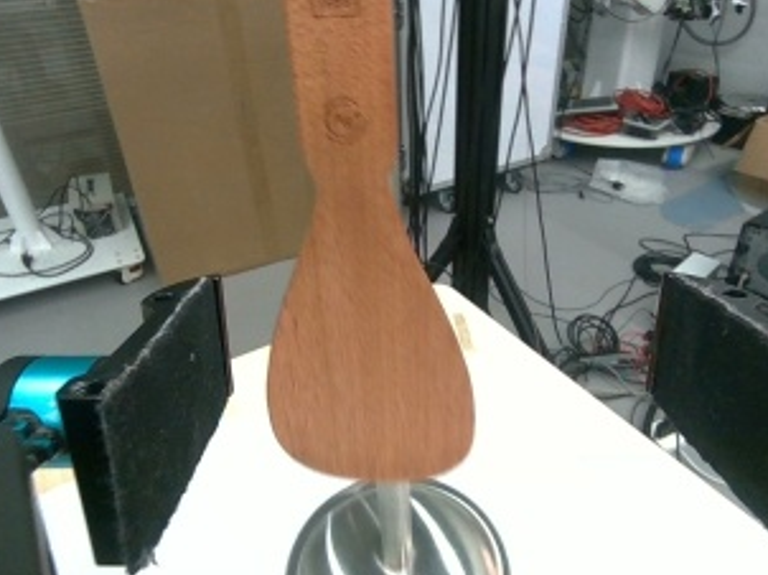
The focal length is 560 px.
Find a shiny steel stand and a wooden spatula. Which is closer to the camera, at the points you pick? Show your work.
Shiny steel stand: pixel (397, 535), depth ≈ 33.3 cm
Wooden spatula: pixel (397, 380), depth ≈ 18.4 cm
Comparison: 18.4 < 33.3
Closer: wooden spatula
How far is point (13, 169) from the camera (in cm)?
176.9
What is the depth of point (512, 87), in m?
2.160
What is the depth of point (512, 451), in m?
0.447
